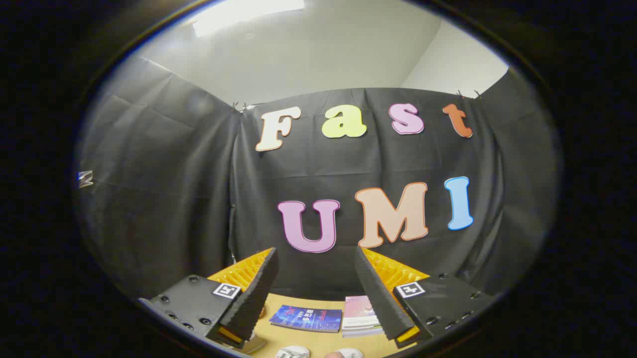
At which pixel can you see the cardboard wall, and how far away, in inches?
not visible
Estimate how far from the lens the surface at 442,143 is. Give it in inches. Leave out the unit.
24.9
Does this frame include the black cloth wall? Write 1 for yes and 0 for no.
1
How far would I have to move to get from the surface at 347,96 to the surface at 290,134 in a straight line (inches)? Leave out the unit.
16.1
